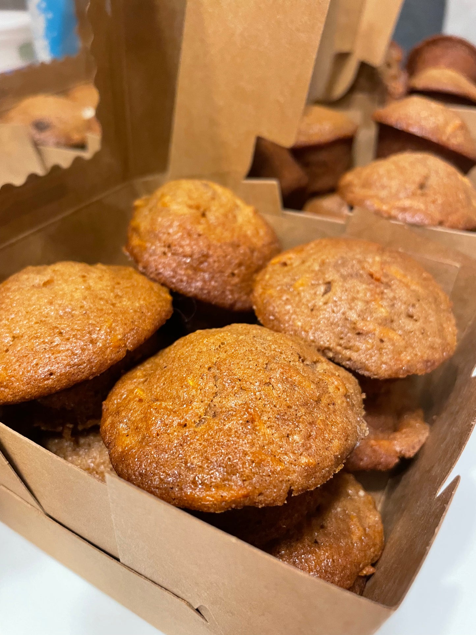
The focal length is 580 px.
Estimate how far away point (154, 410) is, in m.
0.178
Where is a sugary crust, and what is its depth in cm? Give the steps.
Location: (232, 419)
Edge pixels: (101, 432), (360, 408)
Apparent size = sqrt((360 - 101)^2 + (432 - 408)^2) = 260 px
Physical size: about 7.8 cm
Depth = focal length * physical size / apparent size = 580 * 7.8 / 260 = 17.4 cm
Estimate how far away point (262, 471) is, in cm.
16.4
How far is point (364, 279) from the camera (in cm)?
21.7
